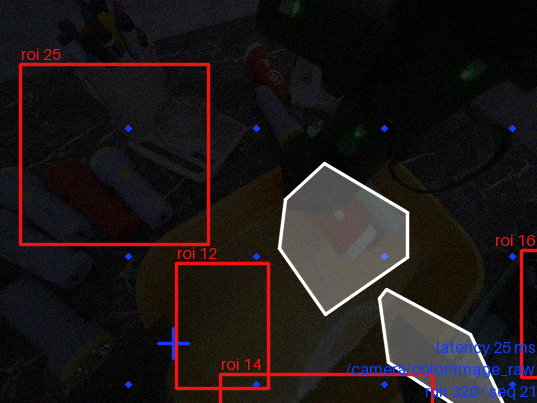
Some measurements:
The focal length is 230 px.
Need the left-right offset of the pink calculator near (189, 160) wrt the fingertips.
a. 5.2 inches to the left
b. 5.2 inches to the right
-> a. 5.2 inches to the left
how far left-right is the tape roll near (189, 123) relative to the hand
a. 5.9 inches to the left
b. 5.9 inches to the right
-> a. 5.9 inches to the left
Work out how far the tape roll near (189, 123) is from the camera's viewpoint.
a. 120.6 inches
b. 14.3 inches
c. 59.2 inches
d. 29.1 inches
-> b. 14.3 inches
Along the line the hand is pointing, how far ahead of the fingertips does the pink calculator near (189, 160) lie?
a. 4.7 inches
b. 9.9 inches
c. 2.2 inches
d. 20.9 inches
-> b. 9.9 inches
